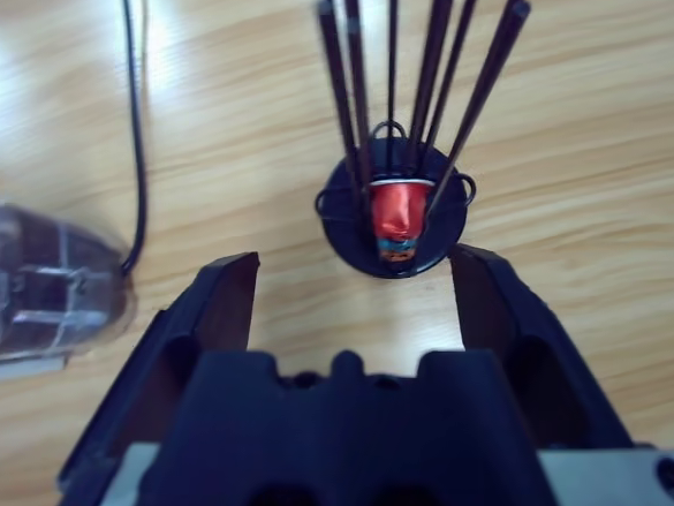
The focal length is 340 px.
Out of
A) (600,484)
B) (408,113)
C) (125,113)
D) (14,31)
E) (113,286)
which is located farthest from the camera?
(14,31)

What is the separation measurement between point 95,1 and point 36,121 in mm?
132

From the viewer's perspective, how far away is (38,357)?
0.24m

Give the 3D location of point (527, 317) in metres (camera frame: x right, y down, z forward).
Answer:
(0.044, 0.015, 0.077)

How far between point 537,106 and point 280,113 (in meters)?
0.21

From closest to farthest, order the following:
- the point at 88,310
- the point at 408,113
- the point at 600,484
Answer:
the point at 600,484, the point at 88,310, the point at 408,113

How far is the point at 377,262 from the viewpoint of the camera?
0.844 ft

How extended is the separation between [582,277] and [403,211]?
0.17m

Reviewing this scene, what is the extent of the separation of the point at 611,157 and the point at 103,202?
0.41 meters

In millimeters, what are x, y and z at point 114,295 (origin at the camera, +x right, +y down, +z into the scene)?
(-167, 32, 259)

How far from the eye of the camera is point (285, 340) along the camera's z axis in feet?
0.86

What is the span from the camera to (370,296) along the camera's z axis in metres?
0.26

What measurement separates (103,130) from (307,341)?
0.861 ft

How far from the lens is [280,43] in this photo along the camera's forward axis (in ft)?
1.01

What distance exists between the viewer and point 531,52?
0.28m

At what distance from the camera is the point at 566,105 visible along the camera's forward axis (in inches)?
10.58

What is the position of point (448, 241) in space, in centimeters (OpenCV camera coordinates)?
(8.3, -0.8, 25.2)

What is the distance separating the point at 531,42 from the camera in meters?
0.28

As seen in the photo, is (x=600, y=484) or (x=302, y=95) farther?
(x=302, y=95)

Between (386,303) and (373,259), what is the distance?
3.5 centimetres

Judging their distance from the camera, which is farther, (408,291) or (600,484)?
(408,291)

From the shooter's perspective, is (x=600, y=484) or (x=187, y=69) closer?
(x=600, y=484)

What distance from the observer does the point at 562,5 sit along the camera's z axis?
28.5 centimetres
